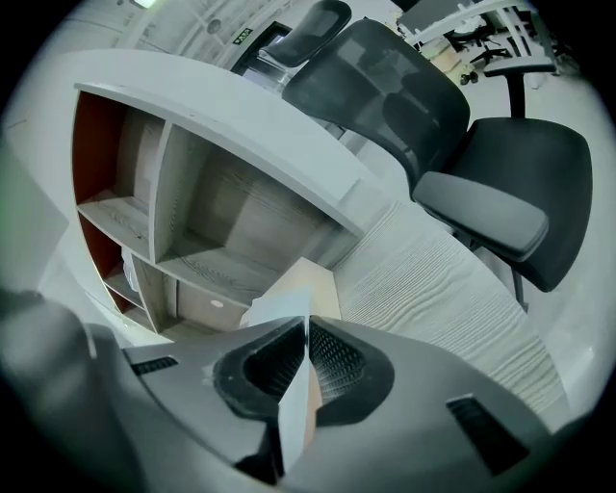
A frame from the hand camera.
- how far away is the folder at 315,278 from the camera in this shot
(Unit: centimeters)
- Approx. 17.8 cm.
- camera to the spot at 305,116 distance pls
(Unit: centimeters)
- Approx. 20.4 cm.
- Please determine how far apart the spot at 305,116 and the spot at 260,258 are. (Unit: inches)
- Approx. 13.4 in.
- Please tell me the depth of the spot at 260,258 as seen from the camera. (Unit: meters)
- Approx. 0.383 m.
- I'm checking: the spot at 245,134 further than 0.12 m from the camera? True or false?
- True.
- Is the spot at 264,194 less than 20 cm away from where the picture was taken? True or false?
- False.
